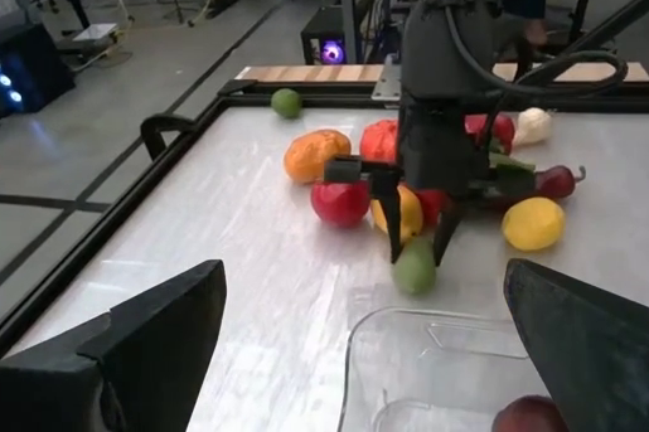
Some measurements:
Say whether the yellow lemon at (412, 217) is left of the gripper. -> No.
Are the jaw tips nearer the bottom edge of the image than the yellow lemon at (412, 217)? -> Yes.
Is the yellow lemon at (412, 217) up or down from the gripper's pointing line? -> Down.
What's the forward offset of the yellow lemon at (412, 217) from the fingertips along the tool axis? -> 11.3 in.
